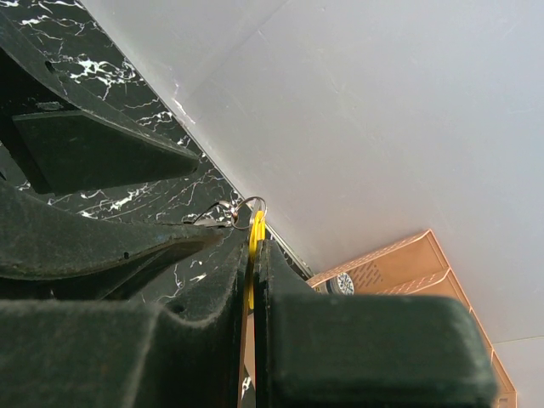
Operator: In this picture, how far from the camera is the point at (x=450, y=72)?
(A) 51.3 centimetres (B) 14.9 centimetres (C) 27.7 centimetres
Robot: A
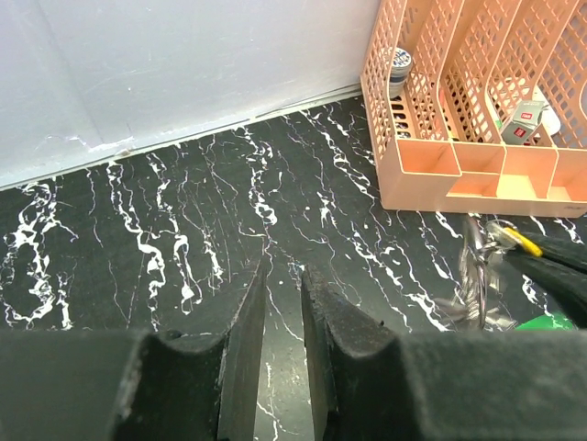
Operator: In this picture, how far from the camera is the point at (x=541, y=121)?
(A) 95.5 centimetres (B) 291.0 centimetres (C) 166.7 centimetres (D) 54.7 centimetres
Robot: D
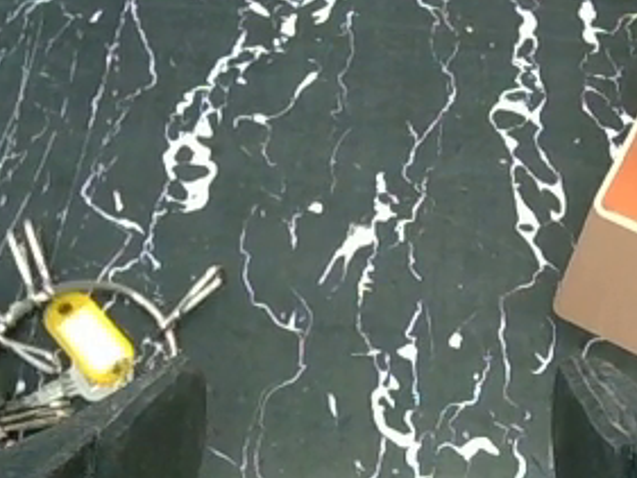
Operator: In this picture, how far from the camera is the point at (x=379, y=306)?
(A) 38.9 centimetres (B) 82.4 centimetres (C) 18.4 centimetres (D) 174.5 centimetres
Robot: A
